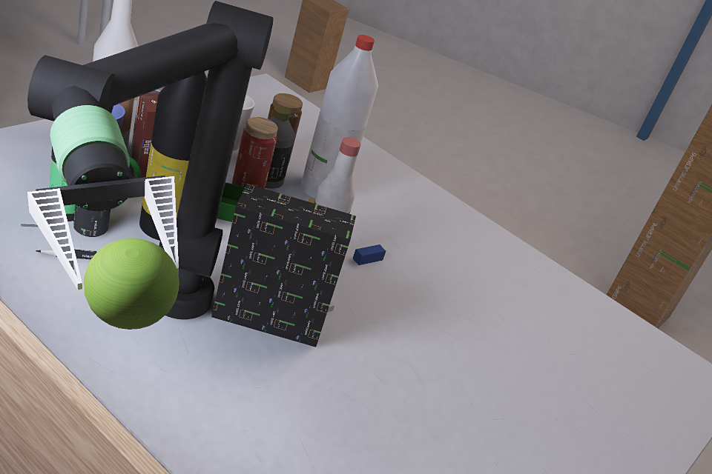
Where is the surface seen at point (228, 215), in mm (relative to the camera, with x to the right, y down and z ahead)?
(-218, -36, 1435)

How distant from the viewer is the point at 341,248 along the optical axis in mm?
1139

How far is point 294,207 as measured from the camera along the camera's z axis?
115.7 cm

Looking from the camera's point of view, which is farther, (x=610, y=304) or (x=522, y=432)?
(x=610, y=304)

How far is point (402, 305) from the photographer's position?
4.518 ft

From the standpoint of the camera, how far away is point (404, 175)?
5.710 feet

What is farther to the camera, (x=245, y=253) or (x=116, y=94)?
(x=245, y=253)

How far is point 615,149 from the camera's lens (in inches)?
155.85

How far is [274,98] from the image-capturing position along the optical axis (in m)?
1.57

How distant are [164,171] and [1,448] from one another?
1.608 ft

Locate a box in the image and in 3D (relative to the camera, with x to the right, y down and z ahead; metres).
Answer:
(282, 264), at (-0.102, 0.039, 1.166)

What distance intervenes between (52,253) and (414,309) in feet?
1.86

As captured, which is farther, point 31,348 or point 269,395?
point 269,395

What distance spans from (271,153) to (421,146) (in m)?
2.05

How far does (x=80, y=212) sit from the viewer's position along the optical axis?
1282 millimetres

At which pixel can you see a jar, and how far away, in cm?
(255, 152), 144.4 cm

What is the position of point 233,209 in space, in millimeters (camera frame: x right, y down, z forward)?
(-208, -47, 1427)

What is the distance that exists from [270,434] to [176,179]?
430 millimetres

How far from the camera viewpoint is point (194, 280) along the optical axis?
119.7 cm
